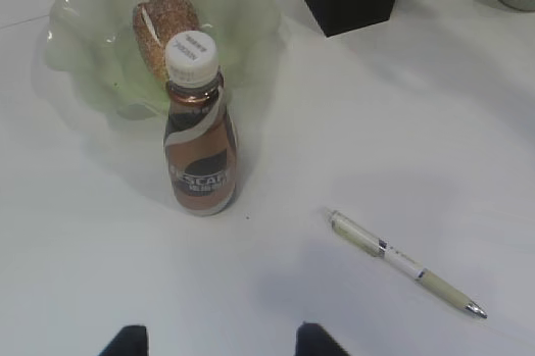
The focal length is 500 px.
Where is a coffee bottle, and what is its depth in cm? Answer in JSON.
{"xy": [200, 133], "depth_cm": 33.7}
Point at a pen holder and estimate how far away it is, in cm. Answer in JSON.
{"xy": [347, 19], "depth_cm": 50.4}
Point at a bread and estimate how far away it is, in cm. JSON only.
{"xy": [159, 19], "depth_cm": 45.4}
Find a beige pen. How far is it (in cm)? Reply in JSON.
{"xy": [343, 224], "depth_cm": 41.0}
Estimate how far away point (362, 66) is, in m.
0.495
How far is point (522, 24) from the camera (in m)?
0.506
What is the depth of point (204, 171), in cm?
36.7
